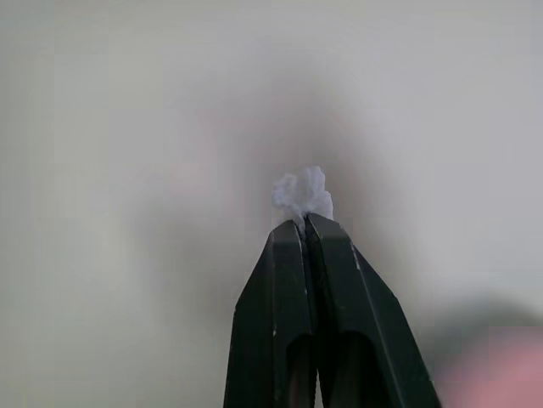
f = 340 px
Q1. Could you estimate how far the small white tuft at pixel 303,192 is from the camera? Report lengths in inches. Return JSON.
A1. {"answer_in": 3.9}

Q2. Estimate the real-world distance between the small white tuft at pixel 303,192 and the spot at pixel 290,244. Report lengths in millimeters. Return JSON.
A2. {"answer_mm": 27}

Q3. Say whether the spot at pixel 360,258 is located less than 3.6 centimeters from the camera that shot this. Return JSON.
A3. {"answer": false}

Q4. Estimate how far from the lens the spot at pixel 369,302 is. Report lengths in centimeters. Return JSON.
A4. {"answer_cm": 6.1}

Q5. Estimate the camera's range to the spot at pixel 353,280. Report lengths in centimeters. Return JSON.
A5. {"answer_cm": 6.4}

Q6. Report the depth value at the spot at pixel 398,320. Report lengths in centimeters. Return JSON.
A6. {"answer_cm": 6.1}

